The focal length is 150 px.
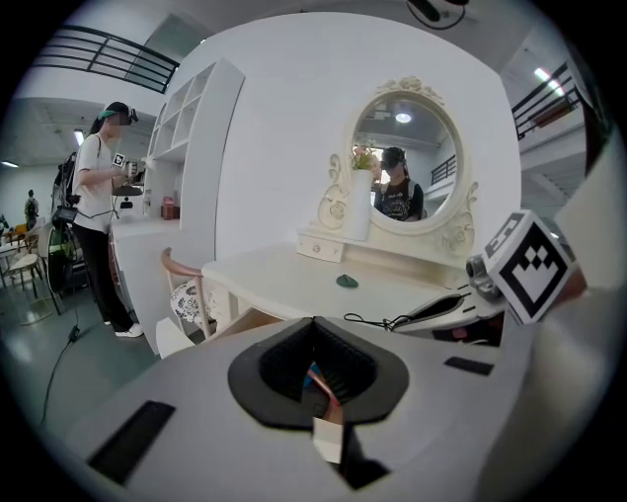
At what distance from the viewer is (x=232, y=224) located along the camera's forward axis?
2.750 feet

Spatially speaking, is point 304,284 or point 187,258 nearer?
point 304,284

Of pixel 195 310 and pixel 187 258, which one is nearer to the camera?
pixel 195 310

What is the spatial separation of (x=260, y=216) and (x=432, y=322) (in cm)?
79.3

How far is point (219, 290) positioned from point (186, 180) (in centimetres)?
71.5

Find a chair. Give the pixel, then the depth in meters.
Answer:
[186,287], 0.675 meters

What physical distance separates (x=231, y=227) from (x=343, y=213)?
2.227 ft

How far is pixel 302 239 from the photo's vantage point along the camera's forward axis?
0.541 meters

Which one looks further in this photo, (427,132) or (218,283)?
(427,132)

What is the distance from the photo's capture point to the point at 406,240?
53.0cm

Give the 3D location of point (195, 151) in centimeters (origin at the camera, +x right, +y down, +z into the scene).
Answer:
(-65.5, -55.3, 60.4)

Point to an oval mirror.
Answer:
(405, 162)

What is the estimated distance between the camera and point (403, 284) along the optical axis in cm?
41.4

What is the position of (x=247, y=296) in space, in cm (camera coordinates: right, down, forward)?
(-12.7, 8.9, 26.6)

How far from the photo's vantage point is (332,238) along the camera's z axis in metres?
0.505

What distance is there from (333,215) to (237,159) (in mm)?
687

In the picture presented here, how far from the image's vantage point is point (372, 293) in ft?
1.096

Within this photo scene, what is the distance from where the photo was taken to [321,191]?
2.028 feet

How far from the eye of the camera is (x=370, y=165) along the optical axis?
1.425 ft
